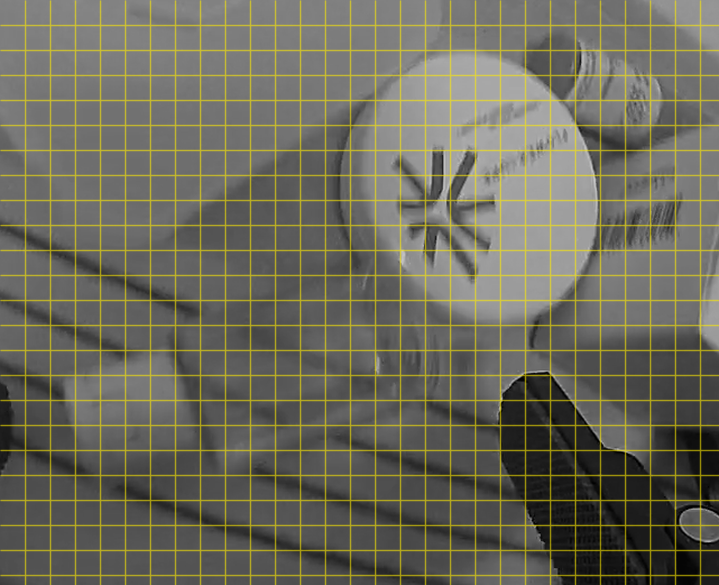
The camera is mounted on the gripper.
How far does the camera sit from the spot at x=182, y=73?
roughly 4.9 in
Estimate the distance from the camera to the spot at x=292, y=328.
roughly 4.6 in
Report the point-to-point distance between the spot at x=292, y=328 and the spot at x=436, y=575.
roughly 2.5 in
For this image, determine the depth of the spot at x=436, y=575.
roughly 5.3 in
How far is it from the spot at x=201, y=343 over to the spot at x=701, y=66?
roughly 6.4 in
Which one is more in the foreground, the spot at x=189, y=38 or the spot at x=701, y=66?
the spot at x=189, y=38
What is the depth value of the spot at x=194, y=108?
roughly 4.9 in
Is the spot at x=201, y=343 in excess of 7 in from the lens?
no
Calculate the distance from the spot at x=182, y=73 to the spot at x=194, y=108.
roughly 0.3 in
